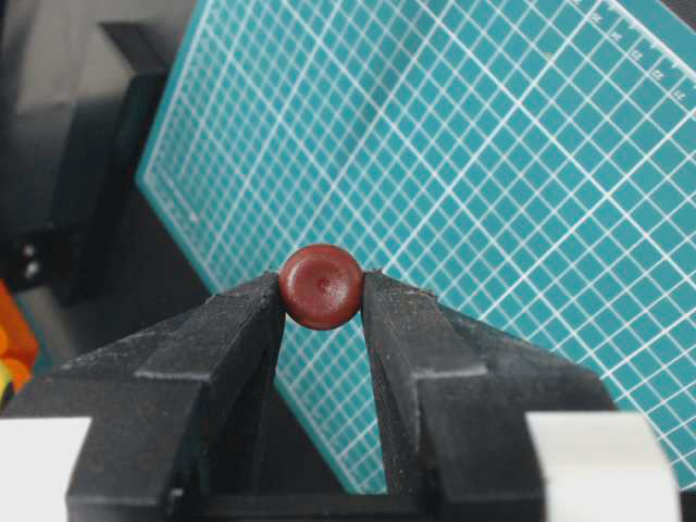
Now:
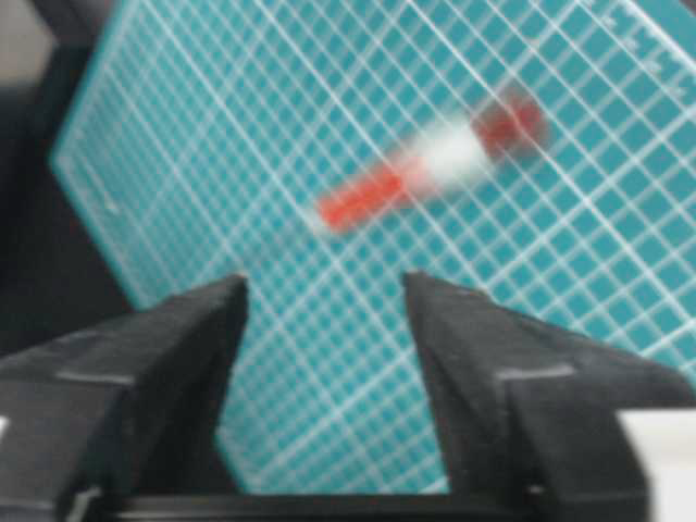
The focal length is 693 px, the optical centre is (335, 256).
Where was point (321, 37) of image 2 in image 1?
[363, 56]
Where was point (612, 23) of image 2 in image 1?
[618, 36]
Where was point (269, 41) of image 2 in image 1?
[318, 62]
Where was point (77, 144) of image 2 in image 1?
[159, 162]
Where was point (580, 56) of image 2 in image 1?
[592, 67]
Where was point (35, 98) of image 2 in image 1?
[119, 124]
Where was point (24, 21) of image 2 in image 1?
[105, 56]
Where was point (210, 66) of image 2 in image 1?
[268, 86]
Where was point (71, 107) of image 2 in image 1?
[151, 128]
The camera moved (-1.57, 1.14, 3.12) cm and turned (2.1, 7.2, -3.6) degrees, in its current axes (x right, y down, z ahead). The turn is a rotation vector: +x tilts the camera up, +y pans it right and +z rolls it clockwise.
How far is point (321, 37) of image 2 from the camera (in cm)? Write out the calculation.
Match in image 1: (363, 56)
Lens distortion: small
Without the rotation = (363, 56) rotated by (-2.1, -7.2, 3.6) degrees = (288, 82)
Shift in y = 82 − 37 = 45 px
Pixels from centre = 82 − 256 = -174 px
Depth = (focal length × move down − pixels from centre × move ahead) / shift = (693 × 1.14 − (-174) × 3.12) / 45 = (790.02 − (-542.88)) / 45 = 1332.9 / 45 = 29.6 cm
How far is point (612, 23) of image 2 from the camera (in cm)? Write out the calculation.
Match in image 1: (618, 36)
Lens distortion: small
Without the rotation = (618, 36) rotated by (-2.1, -7.2, 3.6) degrees = (530, 87)
Shift in x = 530 − 612 = -82 px
Pixels from centre = 530 − 335 = 195 px
Depth = (focal length × move right − pixels from centre × move ahead) / shift = (693 × (-1.57) − 195 × 3.12) / (-82) = (-1088.01 − 608.4) / (-82) = -1696.41 / (-82) = 20.7 cm
